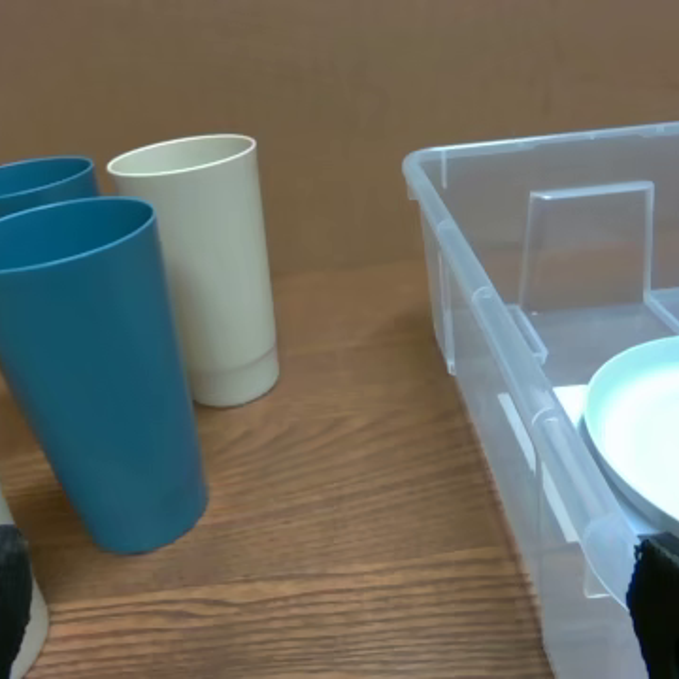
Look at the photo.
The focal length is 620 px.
**Which half of the photo, left or right, would you crop off to get rid of the part of the container at <617, 236>?**
right

**If an object sitting exactly at the photo's centre swapped places with the blue cup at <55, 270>, which way would the blue cup move, right or left?**
right

**In standard image coordinates, is the x value of the container at <617, 236> greater than half the image width?**
yes

